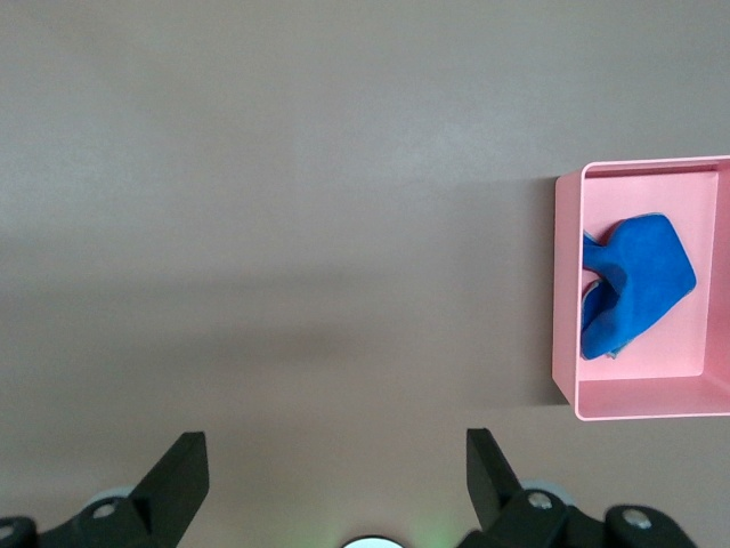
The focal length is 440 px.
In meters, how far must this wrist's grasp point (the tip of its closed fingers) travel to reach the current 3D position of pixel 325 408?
0.535

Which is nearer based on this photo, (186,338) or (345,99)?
(345,99)

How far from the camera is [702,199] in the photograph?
2.008 ft

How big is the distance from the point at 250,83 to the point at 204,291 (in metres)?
0.302

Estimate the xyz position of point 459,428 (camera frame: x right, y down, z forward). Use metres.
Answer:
(0.140, 0.235, 0.676)

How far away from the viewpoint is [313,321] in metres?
0.654

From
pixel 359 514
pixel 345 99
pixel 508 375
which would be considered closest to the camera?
pixel 345 99

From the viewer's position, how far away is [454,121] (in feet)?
1.973

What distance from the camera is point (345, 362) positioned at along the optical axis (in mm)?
664

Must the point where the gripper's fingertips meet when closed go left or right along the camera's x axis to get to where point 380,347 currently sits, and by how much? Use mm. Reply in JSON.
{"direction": "right", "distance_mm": 30}

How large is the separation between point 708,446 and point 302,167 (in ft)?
2.430

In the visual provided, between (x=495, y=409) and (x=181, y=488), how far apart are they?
611 mm

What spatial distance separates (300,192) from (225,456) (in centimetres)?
43.1

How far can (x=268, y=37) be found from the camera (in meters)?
0.590

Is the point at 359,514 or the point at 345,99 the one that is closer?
the point at 345,99

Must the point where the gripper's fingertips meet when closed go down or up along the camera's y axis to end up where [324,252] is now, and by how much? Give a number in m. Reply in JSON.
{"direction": "up", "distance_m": 0.093}

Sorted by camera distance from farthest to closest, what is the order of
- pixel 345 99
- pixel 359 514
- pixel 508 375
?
pixel 359 514, pixel 508 375, pixel 345 99

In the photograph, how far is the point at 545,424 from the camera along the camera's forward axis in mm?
671

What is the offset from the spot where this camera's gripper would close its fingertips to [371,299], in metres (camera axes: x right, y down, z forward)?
(0.016, -0.025, 0.482)

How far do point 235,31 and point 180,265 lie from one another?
33.4cm

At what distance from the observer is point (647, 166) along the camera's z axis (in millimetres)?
543

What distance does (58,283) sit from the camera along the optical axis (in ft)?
2.159

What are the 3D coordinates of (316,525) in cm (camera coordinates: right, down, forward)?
(-8.3, 40.6, 71.3)

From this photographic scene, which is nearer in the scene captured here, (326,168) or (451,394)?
(326,168)

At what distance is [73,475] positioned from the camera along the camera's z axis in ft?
2.336

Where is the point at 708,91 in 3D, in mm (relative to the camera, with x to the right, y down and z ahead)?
(456, -246, 585)

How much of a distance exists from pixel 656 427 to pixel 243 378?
2.081ft
